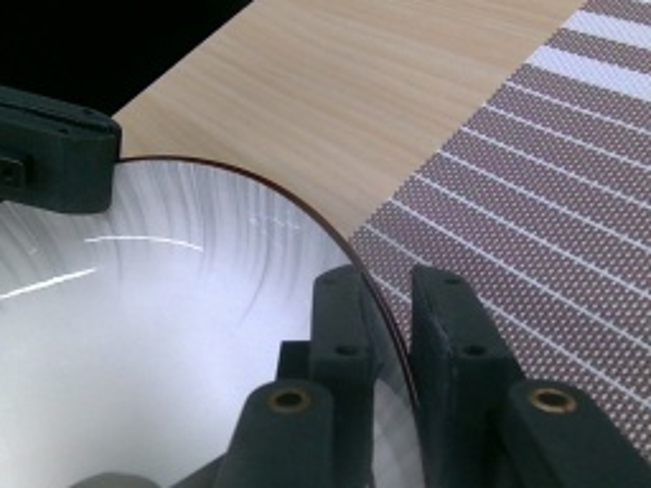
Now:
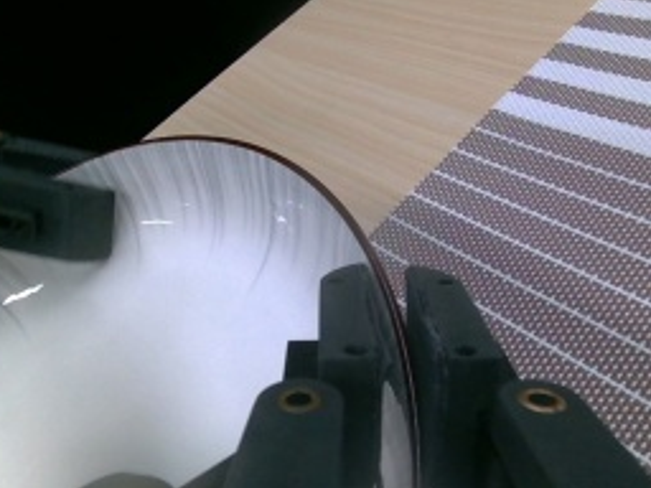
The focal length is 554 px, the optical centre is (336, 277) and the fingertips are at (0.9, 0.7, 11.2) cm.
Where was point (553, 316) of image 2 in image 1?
[558, 313]
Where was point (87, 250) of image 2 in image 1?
[84, 203]
